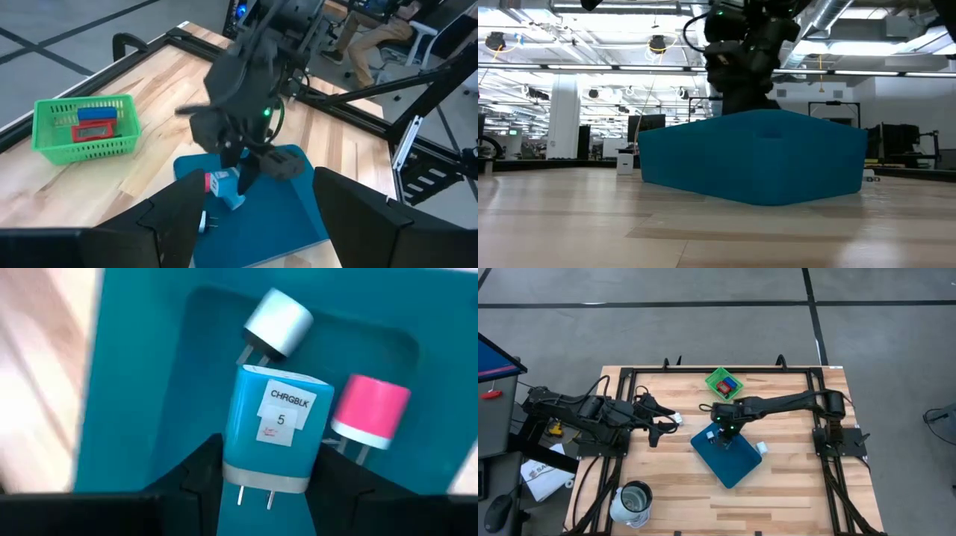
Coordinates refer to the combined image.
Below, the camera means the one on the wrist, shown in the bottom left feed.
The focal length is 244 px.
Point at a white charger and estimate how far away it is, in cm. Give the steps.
Location: (278, 322)
Edge pixels: (248, 319), (293, 350)
Size in pixels = √((293 − 248)² + (350 − 319)²) = 55 px
Real size ≈ 3.3 cm
Distance = focal length × real size / size in pixels = 244 × 3.3 / 55 = 14.6 cm
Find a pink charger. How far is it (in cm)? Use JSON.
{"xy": [371, 411], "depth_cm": 12.8}
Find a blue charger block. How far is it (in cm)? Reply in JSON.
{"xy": [275, 429], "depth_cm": 7.9}
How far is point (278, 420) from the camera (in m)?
0.078
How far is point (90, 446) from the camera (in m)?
0.162
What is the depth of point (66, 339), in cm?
25.1
